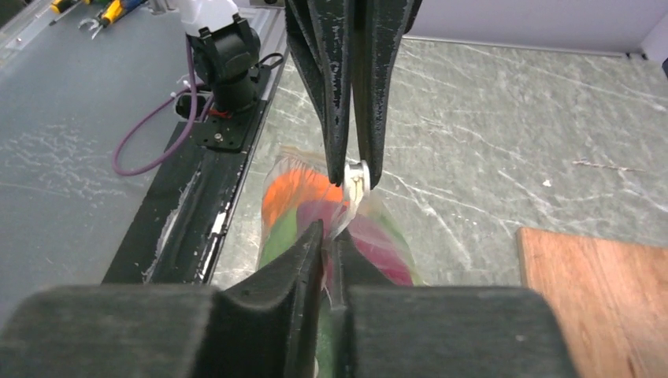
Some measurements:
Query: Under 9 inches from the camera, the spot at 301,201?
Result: yes
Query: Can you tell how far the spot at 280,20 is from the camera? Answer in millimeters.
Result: 712 millimeters
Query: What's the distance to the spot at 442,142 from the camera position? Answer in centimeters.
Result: 53.2 centimeters
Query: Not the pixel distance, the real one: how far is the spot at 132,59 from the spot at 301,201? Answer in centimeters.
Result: 63.2 centimeters
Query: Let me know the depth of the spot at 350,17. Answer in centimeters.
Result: 11.1 centimeters
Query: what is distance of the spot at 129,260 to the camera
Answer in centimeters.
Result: 41.6 centimeters
